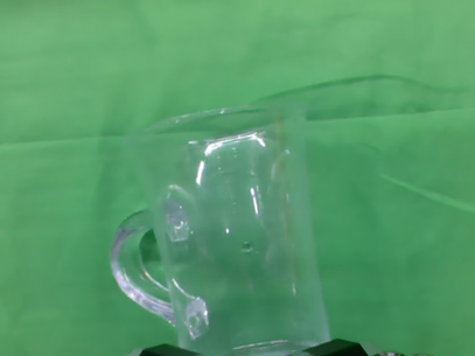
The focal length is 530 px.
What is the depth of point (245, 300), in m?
0.25
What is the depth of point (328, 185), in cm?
28.7
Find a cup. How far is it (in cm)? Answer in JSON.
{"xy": [218, 160], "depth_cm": 25.5}
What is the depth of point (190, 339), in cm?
24.8
